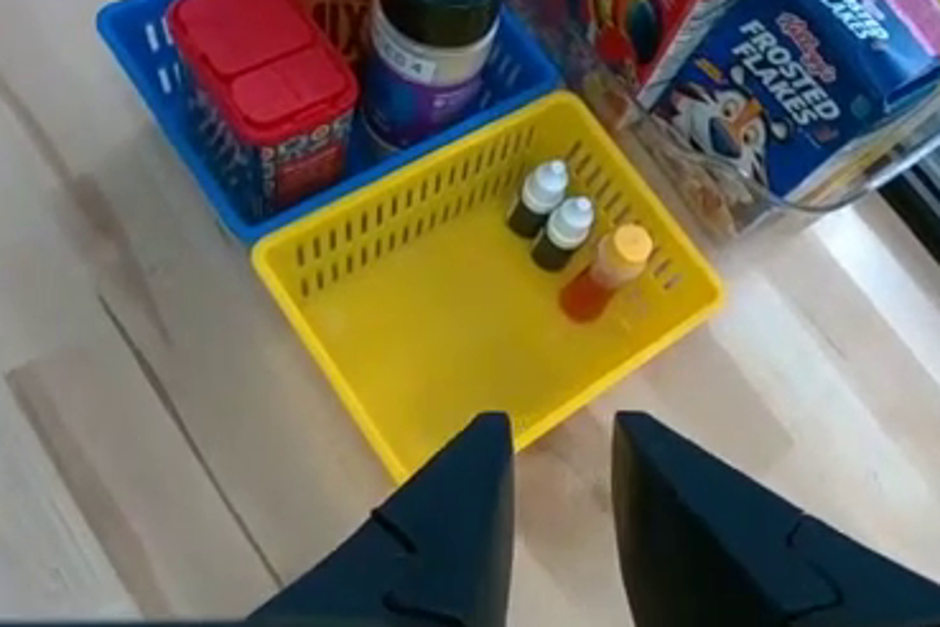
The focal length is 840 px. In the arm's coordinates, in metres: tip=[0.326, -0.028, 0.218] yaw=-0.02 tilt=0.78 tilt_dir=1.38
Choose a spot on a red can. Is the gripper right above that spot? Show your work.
Red can: pixel (276, 80)
Going straight down, the gripper lands at: (428, 593)
Gap right in the image ~ -0.067 m
Gap up in the image ~ 0.161 m
Image right, in the arm's axes = (cos(yaw), sin(yaw)) = (cos(-0.02), sin(-0.02)) = (1.000, -0.020)
Image up, in the arm's axes = (-sin(yaw), cos(yaw)) = (0.020, 1.000)
Move = gap right * image right + gap up * image up = -0.067 * (1.000, -0.020) + 0.161 * (0.020, 1.000) = (-0.064, 0.162) m
New position = tip + move = (0.326, -0.028) + (-0.064, 0.162) = (0.262, 0.134) m
Length of the move = sqrt((-0.064)**2 + 0.162**2) = 0.174 m
Lined up (within 0.02 m)? 0.174 >= 0.02, so no
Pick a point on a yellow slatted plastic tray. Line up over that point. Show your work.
Yellow slatted plastic tray: pixel (411, 289)
Going straight down, the gripper lands at: (428, 593)
Gap right in the image ~ -0.012 m
Gap up in the image ~ 0.125 m
Image right, in the arm's axes = (cos(yaw), sin(yaw)) = (cos(-0.02), sin(-0.02)) = (1.000, -0.020)
Image up, in the arm's axes = (-sin(yaw), cos(yaw)) = (0.020, 1.000)
Move = gap right * image right + gap up * image up = -0.012 * (1.000, -0.020) + 0.125 * (0.020, 1.000) = (-0.009, 0.125) m
New position = tip + move = (0.326, -0.028) + (-0.009, 0.125) = (0.317, 0.097) m
Length of the move = sqrt((-0.009)**2 + 0.125**2) = 0.125 m
Lined up before the move (within 0.02 m)? 0.125 >= 0.02, so no
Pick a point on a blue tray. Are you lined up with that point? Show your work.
Blue tray: pixel (518, 77)
Going straight down, the gripper lands at: (428, 593)
Gap right in the image ~ 0.026 m
Gap up in the image ~ 0.208 m
Image right, in the arm's axes = (cos(yaw), sin(yaw)) = (cos(-0.02), sin(-0.02)) = (1.000, -0.020)
Image up, in the arm's axes = (-sin(yaw), cos(yaw)) = (0.020, 1.000)
Move = gap right * image right + gap up * image up = 0.026 * (1.000, -0.020) + 0.208 * (0.020, 1.000) = (0.030, 0.207) m
New position = tip + move = (0.326, -0.028) + (0.030, 0.207) = (0.356, 0.179) m
Length of the move = sqrt(0.030**2 + 0.207**2) = 0.209 m
Lined up (within 0.02 m)? 0.209 >= 0.02, so no
